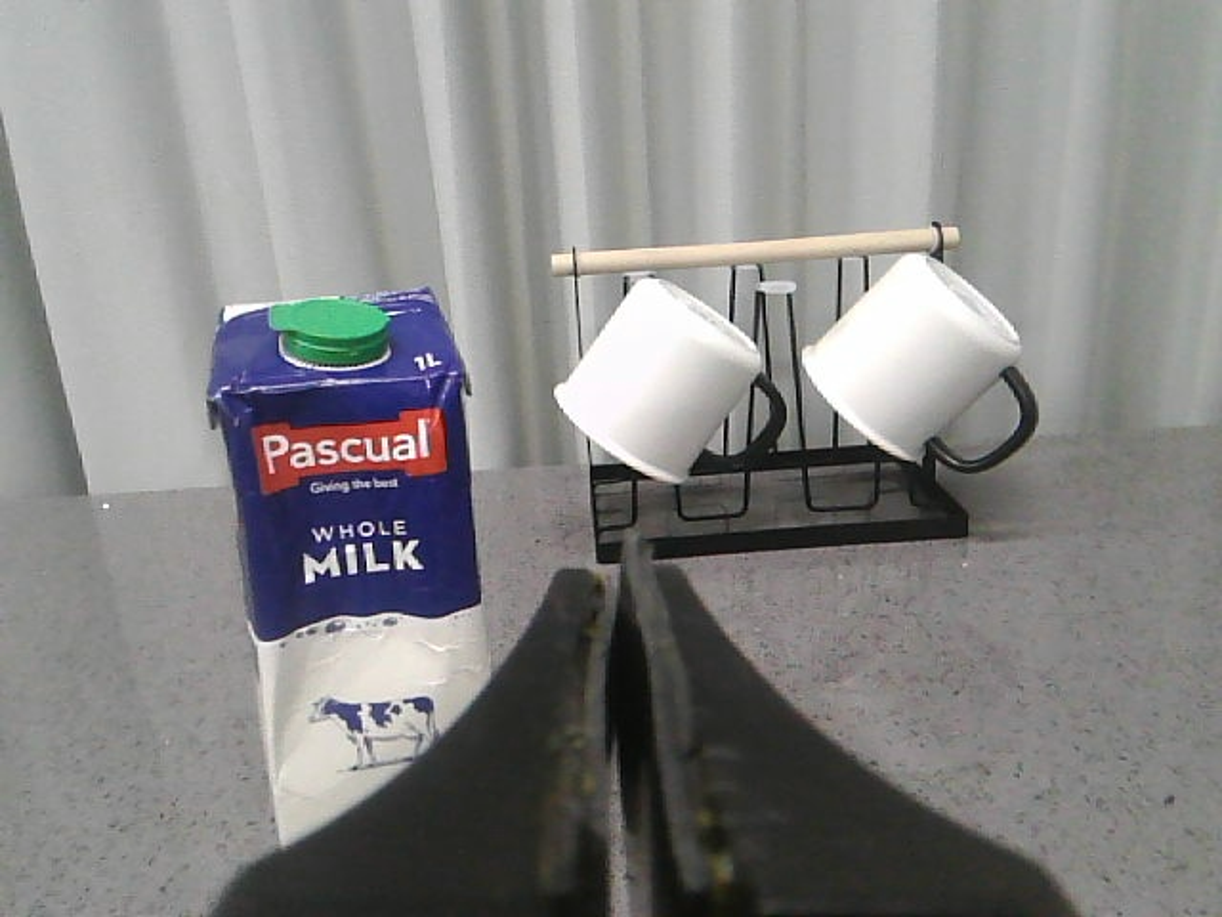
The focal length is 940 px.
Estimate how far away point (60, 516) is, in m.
0.695
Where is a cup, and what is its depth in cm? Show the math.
Pixel: (923, 344)
Endpoints: (869, 438), (1001, 313)
Size in pixels = √((1001 − 869)² + (438 − 313)²) = 182 px
True size ≈ 10.1 cm
Distance = focal length × true size / size in pixels = 940 × 10.1 / 182 = 52.2 cm
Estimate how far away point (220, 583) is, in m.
0.583
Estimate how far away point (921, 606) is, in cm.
50.4
